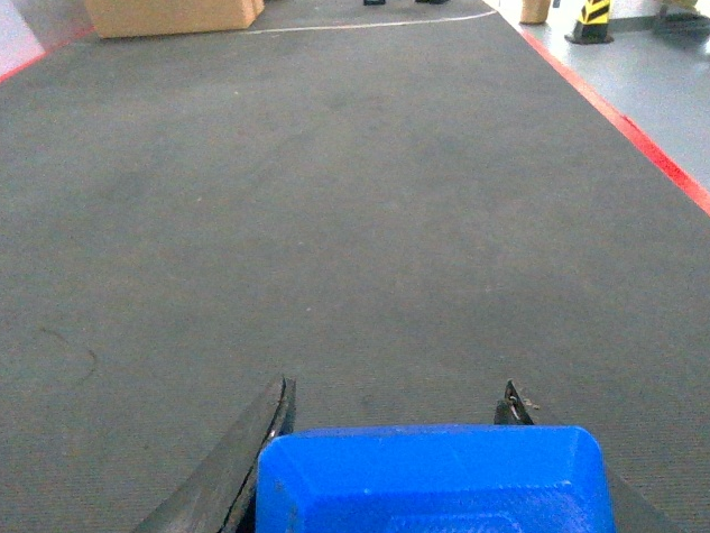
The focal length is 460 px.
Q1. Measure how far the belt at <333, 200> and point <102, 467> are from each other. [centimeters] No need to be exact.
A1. 38 cm.

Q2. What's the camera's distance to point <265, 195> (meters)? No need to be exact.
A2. 0.60 m.

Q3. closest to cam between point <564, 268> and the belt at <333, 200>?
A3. Point <564, 268>.

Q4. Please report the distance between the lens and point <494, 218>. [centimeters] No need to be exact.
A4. 52 cm.

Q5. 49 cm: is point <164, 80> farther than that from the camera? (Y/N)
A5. Y.

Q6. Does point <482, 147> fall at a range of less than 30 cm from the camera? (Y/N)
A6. N.

